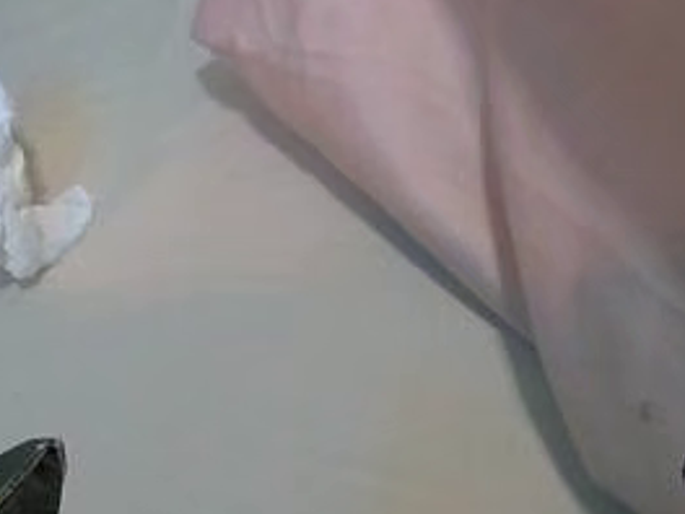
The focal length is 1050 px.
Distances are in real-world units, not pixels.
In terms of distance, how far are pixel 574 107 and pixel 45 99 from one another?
0.677 ft

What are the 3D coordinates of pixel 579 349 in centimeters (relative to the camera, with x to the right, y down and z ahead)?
(3.9, 1.5, 17.3)

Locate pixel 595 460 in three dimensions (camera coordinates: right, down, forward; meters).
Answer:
(0.041, 0.033, 0.171)

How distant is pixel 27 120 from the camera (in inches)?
13.02

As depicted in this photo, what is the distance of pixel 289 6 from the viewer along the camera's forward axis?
249 mm

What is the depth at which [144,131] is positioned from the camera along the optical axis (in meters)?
0.30

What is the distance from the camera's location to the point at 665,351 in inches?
6.08

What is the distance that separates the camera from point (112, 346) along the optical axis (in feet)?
0.82

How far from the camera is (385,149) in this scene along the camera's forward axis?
22.5cm

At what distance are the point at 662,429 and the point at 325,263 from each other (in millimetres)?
99

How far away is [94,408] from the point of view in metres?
0.24

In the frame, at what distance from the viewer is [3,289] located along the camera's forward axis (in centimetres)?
28.1

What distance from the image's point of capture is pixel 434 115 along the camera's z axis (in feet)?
0.72

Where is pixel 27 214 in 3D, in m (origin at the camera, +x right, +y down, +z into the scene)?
(-0.086, -0.012, 0.284)

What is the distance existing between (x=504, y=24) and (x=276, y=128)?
0.288 feet
